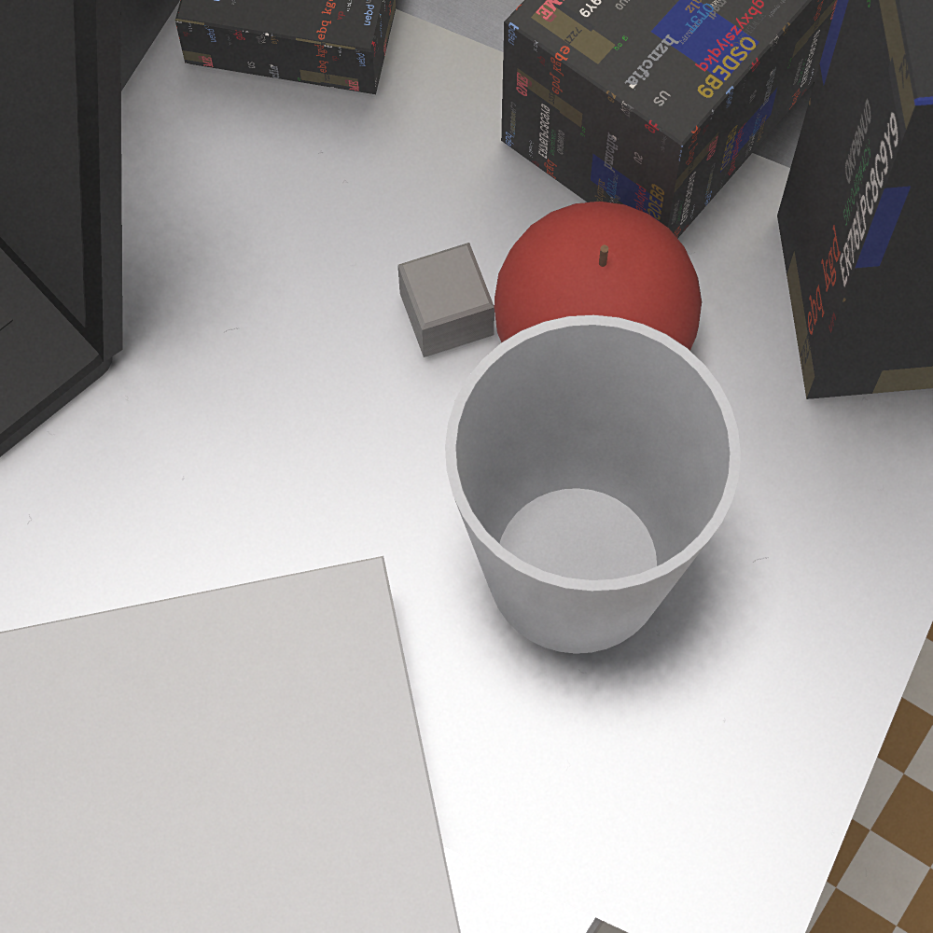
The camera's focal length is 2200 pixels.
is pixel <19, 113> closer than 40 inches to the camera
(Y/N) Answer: Y
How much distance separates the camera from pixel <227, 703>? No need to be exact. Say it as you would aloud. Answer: twenty-six inches
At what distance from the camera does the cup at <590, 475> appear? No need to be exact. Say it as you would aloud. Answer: twenty-eight inches
